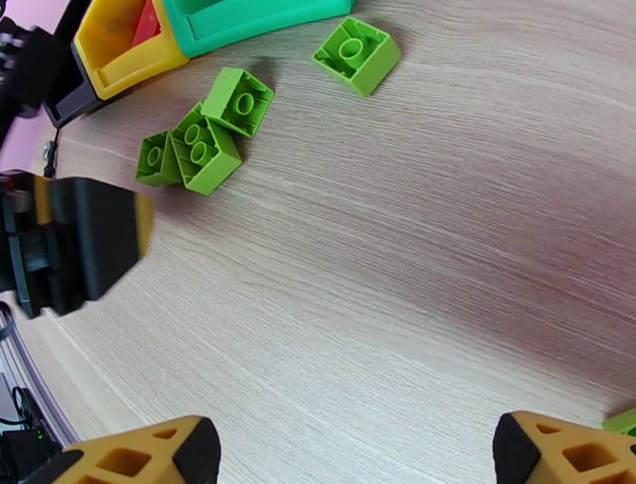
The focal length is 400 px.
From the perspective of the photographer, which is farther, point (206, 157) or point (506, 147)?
point (206, 157)

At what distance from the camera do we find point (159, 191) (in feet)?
0.889

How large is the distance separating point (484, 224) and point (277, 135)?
0.125 metres

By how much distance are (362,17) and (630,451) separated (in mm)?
239

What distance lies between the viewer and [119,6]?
284mm

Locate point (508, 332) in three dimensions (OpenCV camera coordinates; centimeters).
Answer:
(7.8, 3.7, 14.9)

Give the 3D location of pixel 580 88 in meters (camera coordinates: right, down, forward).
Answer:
(0.120, -0.072, 0.144)

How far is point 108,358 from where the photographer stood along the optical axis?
282 millimetres

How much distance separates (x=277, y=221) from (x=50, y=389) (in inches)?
14.15

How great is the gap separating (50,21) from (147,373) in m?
0.580

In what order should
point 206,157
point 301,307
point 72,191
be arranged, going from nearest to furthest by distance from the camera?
1. point 72,191
2. point 301,307
3. point 206,157

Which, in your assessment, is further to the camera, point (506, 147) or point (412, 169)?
point (412, 169)

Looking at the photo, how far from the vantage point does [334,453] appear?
0.178m

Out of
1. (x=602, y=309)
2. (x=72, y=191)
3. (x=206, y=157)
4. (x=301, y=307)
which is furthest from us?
(x=206, y=157)

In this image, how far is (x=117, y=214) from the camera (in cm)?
17.7

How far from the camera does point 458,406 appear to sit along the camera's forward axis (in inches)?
6.05

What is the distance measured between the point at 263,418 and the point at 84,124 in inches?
14.43

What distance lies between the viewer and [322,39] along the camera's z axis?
0.220 metres

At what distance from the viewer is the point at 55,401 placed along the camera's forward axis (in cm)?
33.8

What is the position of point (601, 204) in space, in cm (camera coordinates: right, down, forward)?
(11.8, -1.6, 13.5)

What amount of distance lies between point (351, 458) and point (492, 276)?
0.109 meters

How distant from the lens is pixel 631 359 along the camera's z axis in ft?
0.390

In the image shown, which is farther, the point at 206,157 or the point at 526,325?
the point at 206,157
